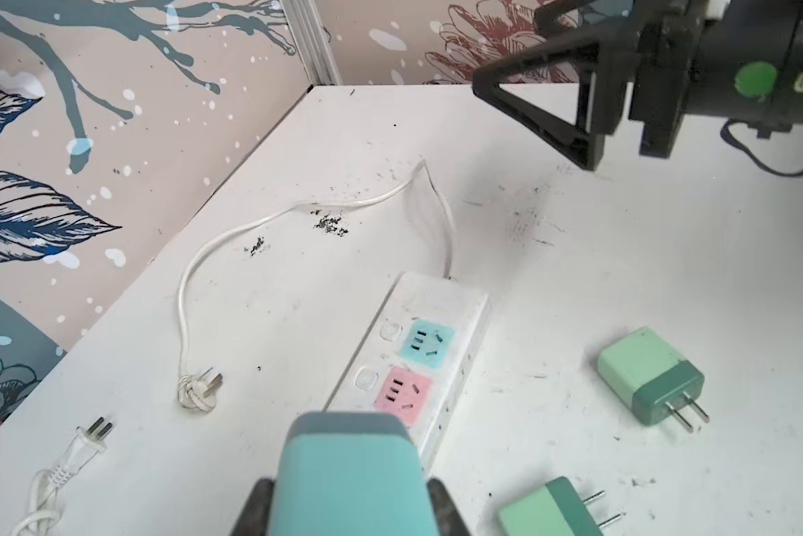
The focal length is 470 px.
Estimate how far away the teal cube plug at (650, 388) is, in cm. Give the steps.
True size: about 4.5 cm
Opposite edges: (629, 408), (685, 358)
Size in the image = sqrt((685 - 629)^2 + (408 - 358)^2) = 75 px
Distance from the camera = focal length * true size / size in the image = 470 * 4.5 / 75 = 28.2 cm
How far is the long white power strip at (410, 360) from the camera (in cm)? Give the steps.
True size: about 8.2 cm
Opposite edges: (364, 338), (462, 385)
Size in the image = sqrt((462 - 364)^2 + (385 - 338)^2) = 109 px
Distance from the camera = focal length * true size / size in the image = 470 * 8.2 / 109 = 35.4 cm
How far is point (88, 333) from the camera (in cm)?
54.1
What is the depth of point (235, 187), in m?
0.660
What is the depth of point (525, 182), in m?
0.483
